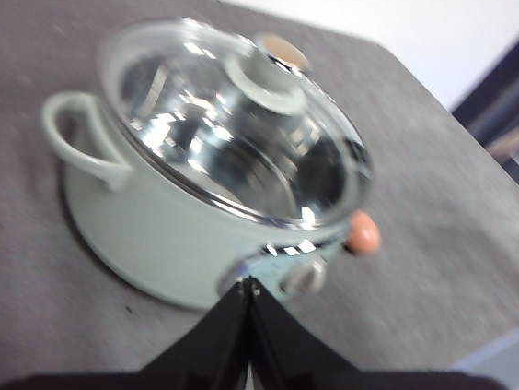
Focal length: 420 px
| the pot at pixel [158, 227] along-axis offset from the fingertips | 0.138 metres |
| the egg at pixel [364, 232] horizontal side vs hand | right |
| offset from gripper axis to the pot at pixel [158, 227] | left by 0.059 metres; down by 0.037 metres |
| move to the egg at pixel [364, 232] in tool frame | right by 0.140 metres; down by 0.131 metres; forward by 0.343 metres |
